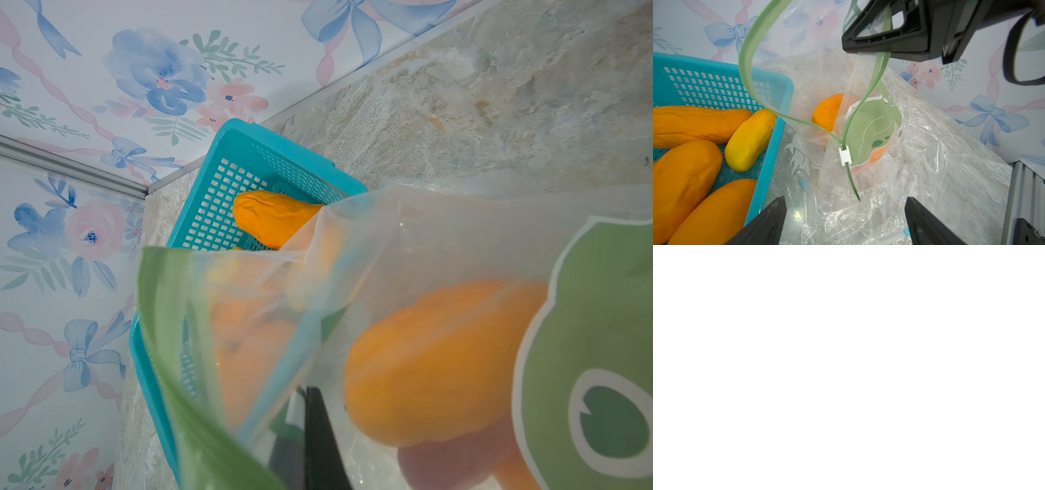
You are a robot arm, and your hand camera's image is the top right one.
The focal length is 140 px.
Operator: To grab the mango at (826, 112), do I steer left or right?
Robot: The answer is left.
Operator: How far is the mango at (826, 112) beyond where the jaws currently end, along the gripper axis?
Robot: 13.7 centimeters more.
